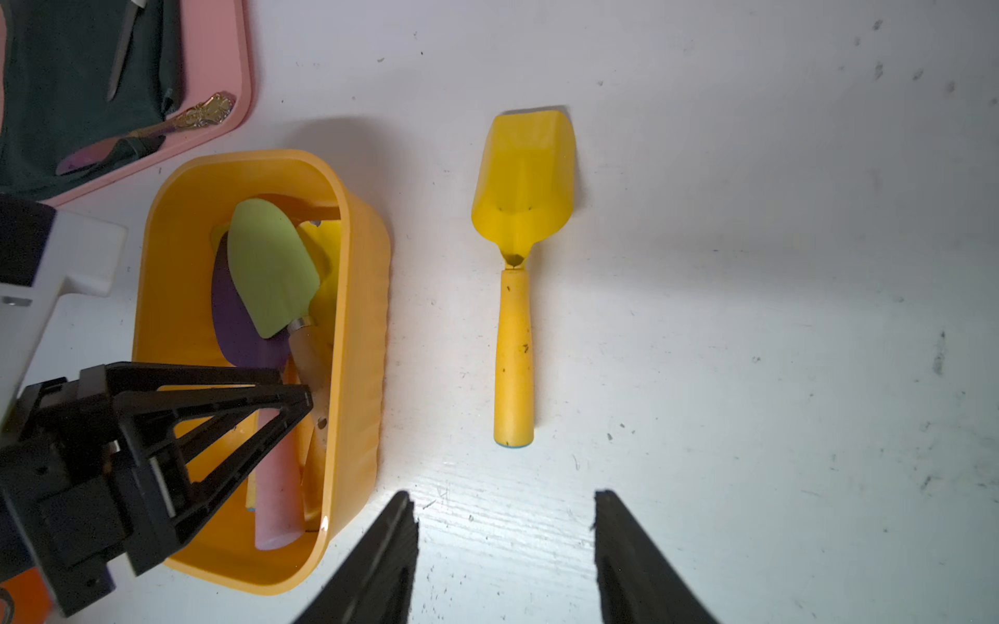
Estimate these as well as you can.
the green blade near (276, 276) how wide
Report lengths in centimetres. 5.8 cm
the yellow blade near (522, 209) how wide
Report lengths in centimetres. 6.0 cm
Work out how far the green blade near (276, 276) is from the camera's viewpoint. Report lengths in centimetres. 24.7 cm
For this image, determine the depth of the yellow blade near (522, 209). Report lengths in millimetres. 207 mm
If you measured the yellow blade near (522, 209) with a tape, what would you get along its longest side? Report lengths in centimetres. 9.4 cm
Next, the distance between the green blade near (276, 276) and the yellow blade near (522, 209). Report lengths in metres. 0.179 m
